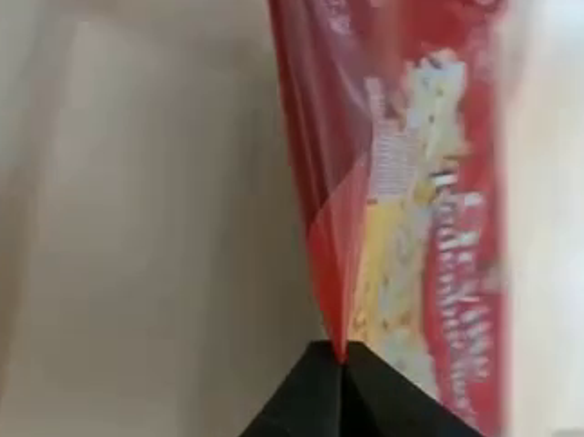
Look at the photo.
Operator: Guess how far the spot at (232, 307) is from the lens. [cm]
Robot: 13.9 cm, roughly.
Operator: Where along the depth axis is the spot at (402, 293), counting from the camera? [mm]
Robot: It's 141 mm away.
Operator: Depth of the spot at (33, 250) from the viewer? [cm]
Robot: I'd estimate 11.8 cm.
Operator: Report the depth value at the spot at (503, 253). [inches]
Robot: Roughly 7.0 in.
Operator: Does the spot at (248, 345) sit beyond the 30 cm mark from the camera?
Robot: no
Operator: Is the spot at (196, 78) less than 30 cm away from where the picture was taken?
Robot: yes
